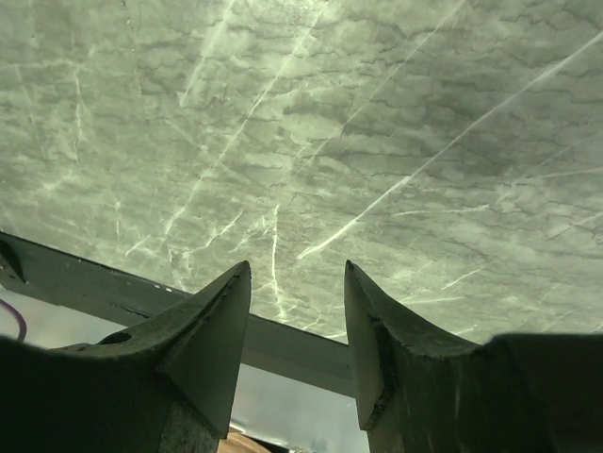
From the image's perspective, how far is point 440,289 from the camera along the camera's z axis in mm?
234

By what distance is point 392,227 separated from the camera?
0.669 ft

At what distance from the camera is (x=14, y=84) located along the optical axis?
0.193 metres

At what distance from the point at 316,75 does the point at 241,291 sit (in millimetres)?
90

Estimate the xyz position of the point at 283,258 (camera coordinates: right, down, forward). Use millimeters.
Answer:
(-17, 22, 251)

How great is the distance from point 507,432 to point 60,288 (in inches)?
17.45

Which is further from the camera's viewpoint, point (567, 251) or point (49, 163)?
point (49, 163)

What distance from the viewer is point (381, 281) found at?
24.4cm

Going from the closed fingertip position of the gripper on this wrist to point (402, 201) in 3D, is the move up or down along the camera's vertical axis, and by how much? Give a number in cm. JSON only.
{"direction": "up", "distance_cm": 3.0}

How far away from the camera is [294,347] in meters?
0.354

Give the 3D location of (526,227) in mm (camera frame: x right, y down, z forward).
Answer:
(107, 2, 181)

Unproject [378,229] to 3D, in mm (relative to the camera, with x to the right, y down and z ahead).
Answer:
(39, 3, 208)

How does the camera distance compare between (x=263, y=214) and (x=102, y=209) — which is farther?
(x=102, y=209)

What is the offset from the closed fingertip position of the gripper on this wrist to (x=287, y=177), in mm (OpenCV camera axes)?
(-6, -43, 46)

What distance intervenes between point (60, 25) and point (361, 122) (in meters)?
0.138

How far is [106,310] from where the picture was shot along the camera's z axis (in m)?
0.391

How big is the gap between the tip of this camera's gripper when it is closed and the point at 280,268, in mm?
114

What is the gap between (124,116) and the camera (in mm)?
191

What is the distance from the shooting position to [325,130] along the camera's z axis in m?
0.168

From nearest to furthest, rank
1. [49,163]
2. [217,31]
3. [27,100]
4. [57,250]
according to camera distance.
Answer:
[217,31]
[27,100]
[49,163]
[57,250]

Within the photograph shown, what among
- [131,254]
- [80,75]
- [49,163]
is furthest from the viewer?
[131,254]

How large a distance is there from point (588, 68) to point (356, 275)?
0.345 feet

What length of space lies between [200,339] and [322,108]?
0.112 metres

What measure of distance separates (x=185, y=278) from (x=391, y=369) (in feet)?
0.901

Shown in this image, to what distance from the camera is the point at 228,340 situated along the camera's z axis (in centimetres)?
10.9

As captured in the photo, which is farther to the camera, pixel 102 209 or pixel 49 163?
pixel 102 209

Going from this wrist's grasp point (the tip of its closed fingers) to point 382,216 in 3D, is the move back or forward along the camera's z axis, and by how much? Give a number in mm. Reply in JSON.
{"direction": "forward", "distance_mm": 50}
